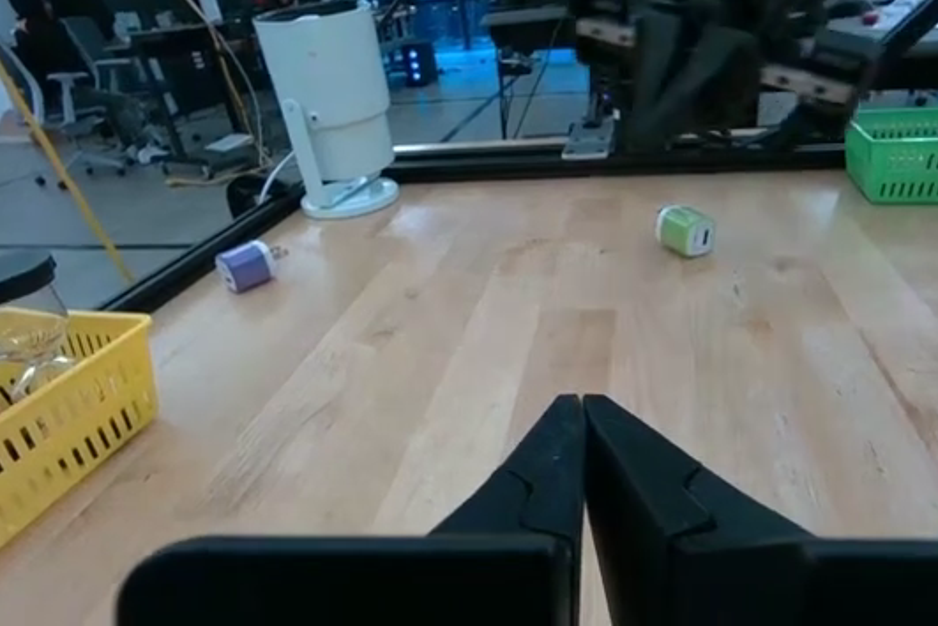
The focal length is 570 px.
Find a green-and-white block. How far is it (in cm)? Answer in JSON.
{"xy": [682, 229], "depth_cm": 41.9}
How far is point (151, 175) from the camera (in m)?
3.944
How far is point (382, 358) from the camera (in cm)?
34.9
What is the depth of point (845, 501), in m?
0.228
